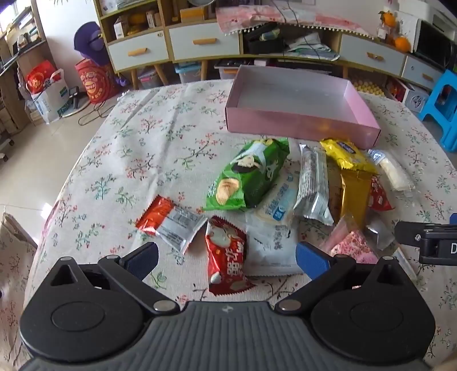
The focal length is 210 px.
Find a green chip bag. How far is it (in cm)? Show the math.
Pixel: (251, 174)
Endpoints: (230, 162), (267, 193)
Size in the image = sqrt((267 - 230)**2 + (193 - 162)**2) = 48 px
Real size ~ 5.2 cm
Depth = focal length * real size / size in the image = 210 * 5.2 / 48 = 22.8 cm
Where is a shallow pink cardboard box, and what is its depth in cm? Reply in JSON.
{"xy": [300, 124], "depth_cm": 28.9}
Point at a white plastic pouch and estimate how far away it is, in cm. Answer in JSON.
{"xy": [268, 245], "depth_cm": 19.6}
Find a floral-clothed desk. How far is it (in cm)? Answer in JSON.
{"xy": [137, 148], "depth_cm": 32.4}
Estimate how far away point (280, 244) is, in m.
0.20
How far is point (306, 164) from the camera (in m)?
0.23
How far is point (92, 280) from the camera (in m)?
0.08
